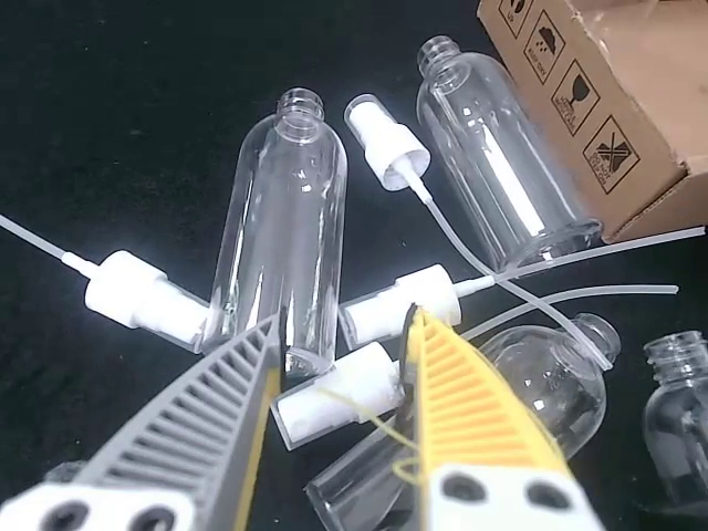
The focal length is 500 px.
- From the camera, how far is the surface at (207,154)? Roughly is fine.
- Approx. 23 centimetres
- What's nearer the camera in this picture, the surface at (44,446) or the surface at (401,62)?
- The surface at (44,446)
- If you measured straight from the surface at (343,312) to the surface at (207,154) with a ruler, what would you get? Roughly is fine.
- Approx. 10 centimetres
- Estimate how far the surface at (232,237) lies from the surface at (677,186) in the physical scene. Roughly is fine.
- Approx. 16 centimetres
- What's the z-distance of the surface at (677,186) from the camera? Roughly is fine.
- Approx. 18 centimetres
